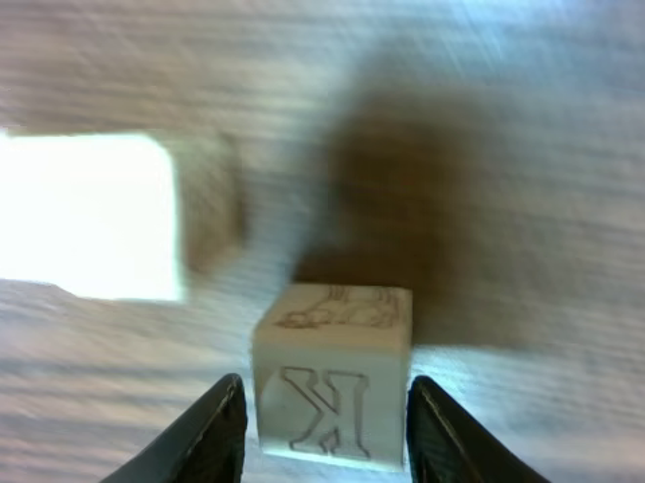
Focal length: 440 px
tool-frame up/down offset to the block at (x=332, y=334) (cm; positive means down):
-2.0
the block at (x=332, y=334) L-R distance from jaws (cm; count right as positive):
0.2
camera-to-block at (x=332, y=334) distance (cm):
8.3
